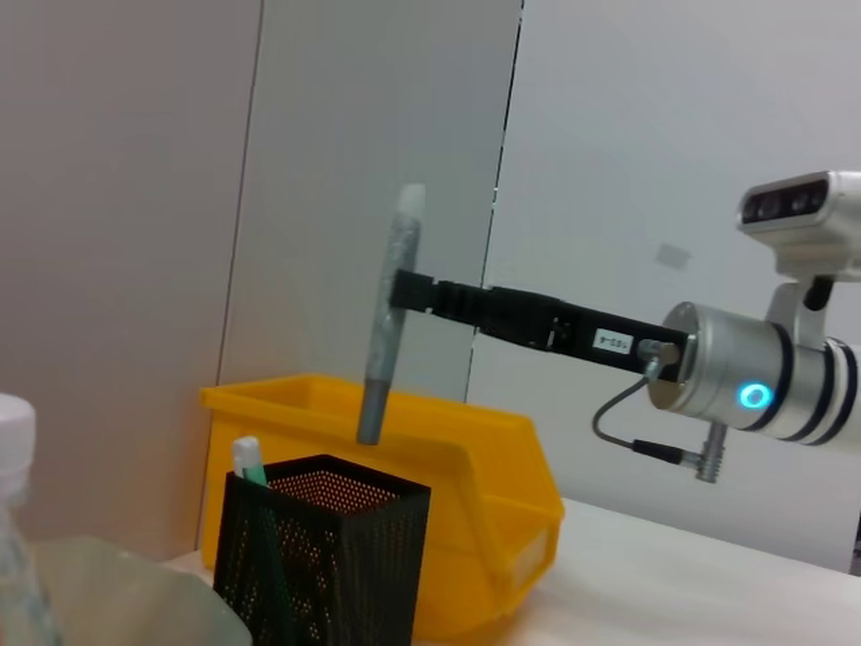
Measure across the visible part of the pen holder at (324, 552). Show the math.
Real size ≈ 9.8 cm
Opposite edges: (218, 536), (421, 563)
Apparent size = √((421 - 218)² + (563 - 536)²) = 205 px
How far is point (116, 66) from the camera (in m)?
0.458
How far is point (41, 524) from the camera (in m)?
0.461
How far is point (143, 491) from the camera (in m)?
0.523
